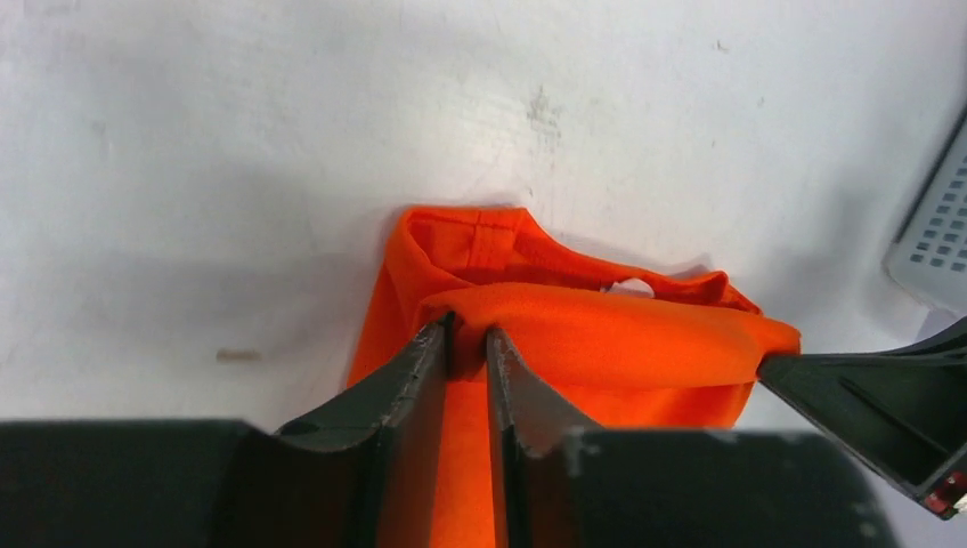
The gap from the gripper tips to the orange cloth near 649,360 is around 101 millimeters.
